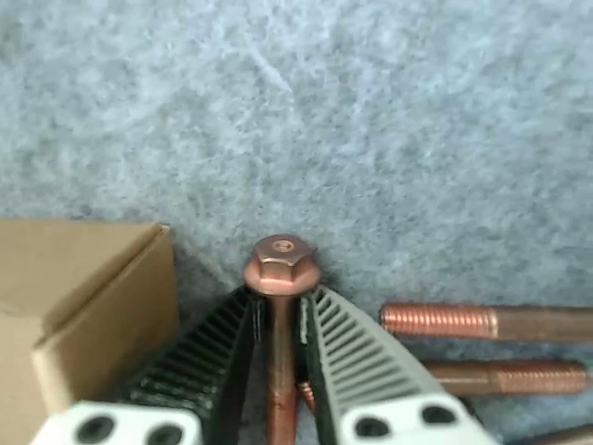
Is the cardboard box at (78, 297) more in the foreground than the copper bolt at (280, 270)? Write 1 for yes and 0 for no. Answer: 1
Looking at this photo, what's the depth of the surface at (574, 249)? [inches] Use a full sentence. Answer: The surface at (574, 249) is at a depth of 4.3 in.
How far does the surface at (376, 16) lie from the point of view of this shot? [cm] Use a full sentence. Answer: The distance from the camera to the surface at (376, 16) is 9.3 cm.
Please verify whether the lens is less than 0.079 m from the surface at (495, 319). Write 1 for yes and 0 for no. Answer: 0
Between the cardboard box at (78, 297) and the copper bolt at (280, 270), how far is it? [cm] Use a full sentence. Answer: As the crow flies, the copper bolt at (280, 270) to the cardboard box at (78, 297) is 4.5 cm.
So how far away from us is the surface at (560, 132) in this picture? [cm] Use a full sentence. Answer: Measured from the camera, the surface at (560, 132) is 9.9 cm away.
